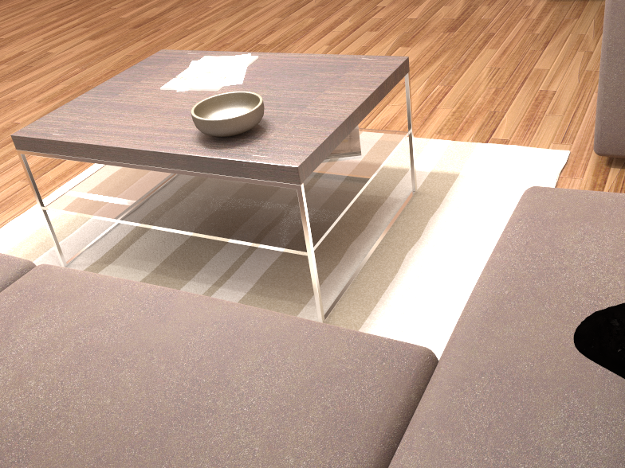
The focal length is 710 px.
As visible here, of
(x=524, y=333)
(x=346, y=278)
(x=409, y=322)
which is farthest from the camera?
(x=346, y=278)

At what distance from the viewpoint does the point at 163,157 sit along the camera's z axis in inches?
82.7

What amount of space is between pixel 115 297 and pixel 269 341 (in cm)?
39

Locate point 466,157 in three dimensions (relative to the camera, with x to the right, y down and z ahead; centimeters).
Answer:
(65, -32, 298)

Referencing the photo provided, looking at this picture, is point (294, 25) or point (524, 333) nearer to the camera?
point (524, 333)

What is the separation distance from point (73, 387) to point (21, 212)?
2.11m

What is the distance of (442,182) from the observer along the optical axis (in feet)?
9.29

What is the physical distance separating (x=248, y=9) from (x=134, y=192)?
3.49 m

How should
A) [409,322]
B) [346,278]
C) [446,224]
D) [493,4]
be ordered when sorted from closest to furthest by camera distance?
1. [409,322]
2. [346,278]
3. [446,224]
4. [493,4]

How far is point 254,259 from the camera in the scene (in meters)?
2.54

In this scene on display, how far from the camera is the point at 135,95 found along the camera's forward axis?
8.34 ft

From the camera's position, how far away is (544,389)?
110 centimetres

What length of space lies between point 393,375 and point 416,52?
3.32m

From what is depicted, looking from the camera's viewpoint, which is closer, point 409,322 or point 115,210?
point 409,322

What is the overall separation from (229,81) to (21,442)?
166 cm

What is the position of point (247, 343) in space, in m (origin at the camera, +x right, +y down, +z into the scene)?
(-0.12, 0.20, 1.29)

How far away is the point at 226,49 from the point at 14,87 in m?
1.43

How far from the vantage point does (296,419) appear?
1.13 metres

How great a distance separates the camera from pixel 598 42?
3943mm

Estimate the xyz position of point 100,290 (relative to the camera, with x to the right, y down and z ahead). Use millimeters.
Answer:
(-456, 121, 1520)

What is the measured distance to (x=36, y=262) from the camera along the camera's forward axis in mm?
2728

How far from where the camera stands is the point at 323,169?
2489 millimetres

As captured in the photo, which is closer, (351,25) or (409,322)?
(409,322)
